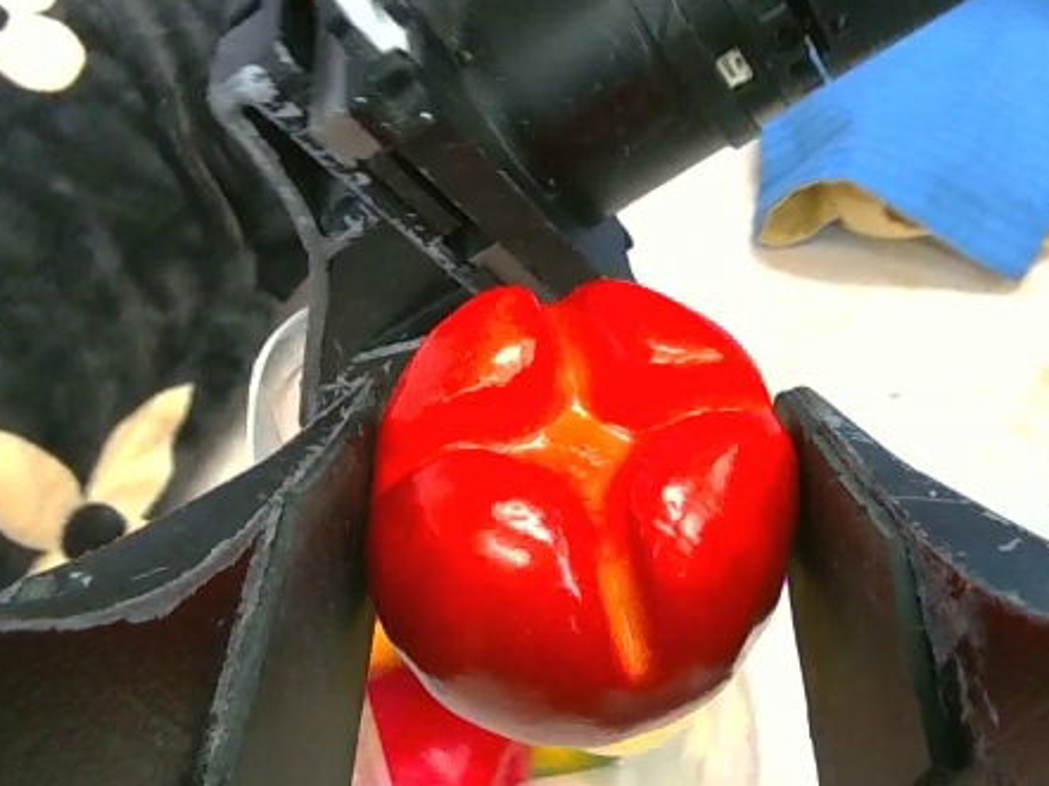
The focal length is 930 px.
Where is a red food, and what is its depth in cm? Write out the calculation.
Location: (585, 487)
Opposite edges: (559, 743), (607, 280)
Apparent size = √((607 − 559)² + (743 − 280)²) = 465 px
True size ≈ 6.1 cm
Distance = focal length × true size / apparent size = 930 × 6.1 / 465 = 12.2 cm
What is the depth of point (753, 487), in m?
0.11
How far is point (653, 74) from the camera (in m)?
0.17
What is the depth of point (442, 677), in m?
0.11
